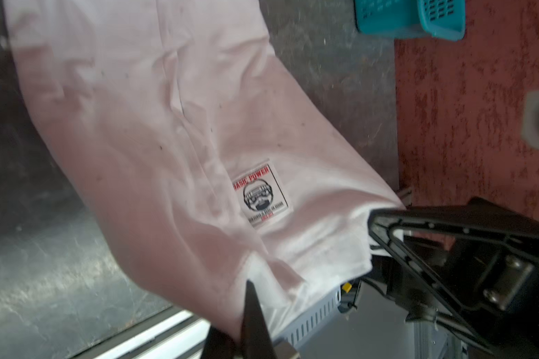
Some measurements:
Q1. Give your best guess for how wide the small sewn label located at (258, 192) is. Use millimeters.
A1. 35 mm

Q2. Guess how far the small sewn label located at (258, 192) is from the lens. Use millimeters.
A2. 191 mm

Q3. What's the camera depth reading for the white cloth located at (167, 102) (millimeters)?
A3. 206 mm

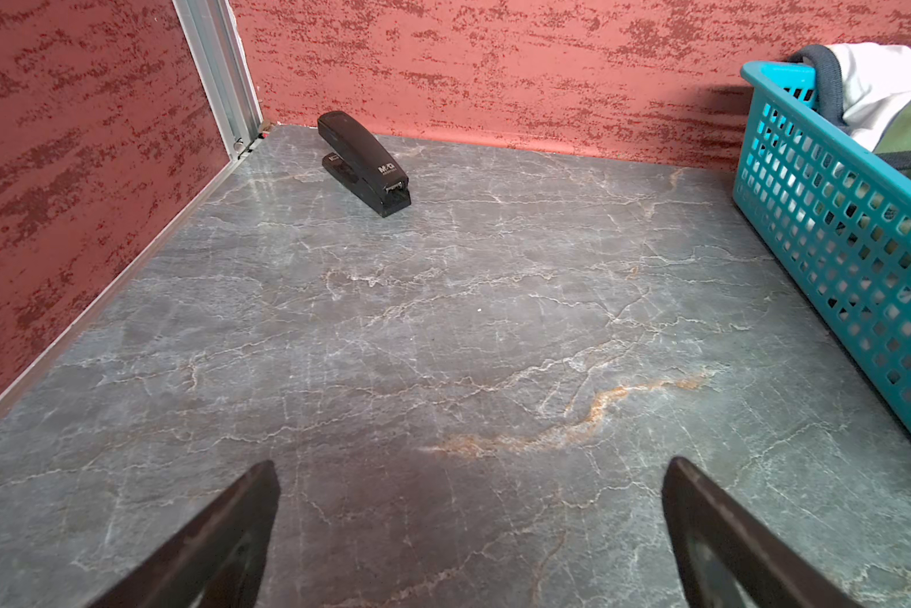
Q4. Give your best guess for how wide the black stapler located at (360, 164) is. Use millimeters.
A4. 50 mm

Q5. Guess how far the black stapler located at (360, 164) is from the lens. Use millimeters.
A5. 319 mm

